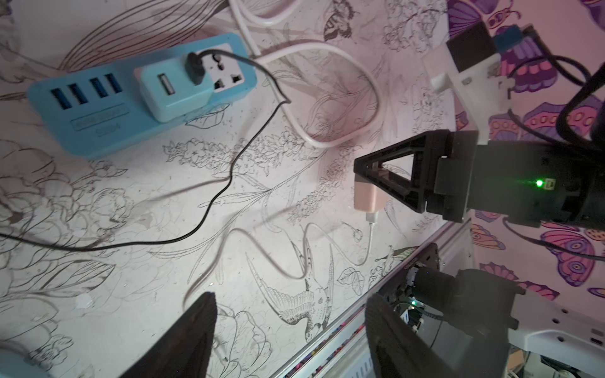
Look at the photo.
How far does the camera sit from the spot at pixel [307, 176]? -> ~11.3 in
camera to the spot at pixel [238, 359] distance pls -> ~9.5 in
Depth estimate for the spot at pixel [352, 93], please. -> ~12.9 in
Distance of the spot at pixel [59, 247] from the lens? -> ~6.3 in
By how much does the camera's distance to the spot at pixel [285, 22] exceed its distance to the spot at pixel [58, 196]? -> ~4.0 in
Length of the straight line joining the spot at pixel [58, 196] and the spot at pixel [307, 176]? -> ~9.2 in
